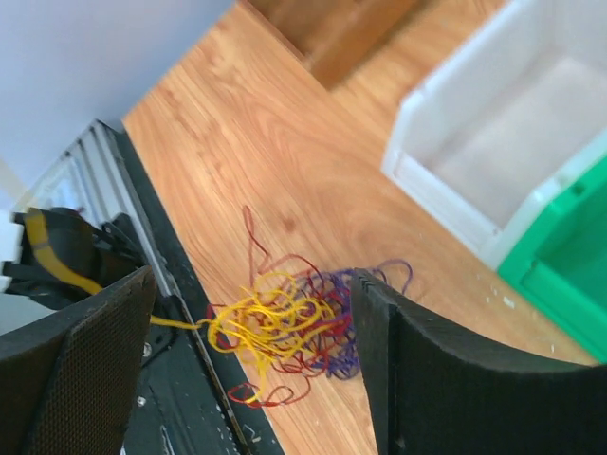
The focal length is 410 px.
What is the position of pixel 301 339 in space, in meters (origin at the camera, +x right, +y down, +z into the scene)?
(-0.003, 0.096, 0.349)

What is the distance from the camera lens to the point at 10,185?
624mm

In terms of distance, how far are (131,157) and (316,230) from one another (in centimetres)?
33.6

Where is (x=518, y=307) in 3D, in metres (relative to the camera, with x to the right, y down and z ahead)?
(0.151, 0.057, 0.301)

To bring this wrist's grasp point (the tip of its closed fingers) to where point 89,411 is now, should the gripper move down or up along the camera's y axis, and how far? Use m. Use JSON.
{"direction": "down", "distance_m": 0.025}

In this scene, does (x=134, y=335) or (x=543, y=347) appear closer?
(x=134, y=335)

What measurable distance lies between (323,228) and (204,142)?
0.211m

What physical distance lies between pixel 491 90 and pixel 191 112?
0.360 meters

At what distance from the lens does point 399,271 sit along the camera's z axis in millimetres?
345

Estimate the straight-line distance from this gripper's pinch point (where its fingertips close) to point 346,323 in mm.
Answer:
211

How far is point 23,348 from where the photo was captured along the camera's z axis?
7.1 centimetres

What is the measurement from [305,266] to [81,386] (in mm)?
301

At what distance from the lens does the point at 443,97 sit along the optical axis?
0.310 meters

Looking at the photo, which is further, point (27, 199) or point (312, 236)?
point (27, 199)

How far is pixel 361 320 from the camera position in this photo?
13.3cm

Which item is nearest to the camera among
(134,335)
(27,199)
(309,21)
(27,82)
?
(134,335)

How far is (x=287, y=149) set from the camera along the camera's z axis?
439 millimetres

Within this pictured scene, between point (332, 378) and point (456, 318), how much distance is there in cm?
10.9

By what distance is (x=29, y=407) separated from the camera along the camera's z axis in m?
0.067

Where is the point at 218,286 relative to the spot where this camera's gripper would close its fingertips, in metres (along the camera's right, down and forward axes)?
(-0.070, 0.043, 0.270)

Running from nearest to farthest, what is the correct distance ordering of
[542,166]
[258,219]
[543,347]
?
1. [543,347]
2. [542,166]
3. [258,219]

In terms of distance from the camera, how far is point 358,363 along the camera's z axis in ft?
1.095

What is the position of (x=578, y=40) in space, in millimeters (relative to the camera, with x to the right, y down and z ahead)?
(205, -141, 321)

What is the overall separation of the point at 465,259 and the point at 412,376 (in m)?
0.259

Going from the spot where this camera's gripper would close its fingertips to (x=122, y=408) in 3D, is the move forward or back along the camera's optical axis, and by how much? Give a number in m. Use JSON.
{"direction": "back", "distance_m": 0.035}

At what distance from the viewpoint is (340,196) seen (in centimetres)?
39.3

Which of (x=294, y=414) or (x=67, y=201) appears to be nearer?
(x=294, y=414)
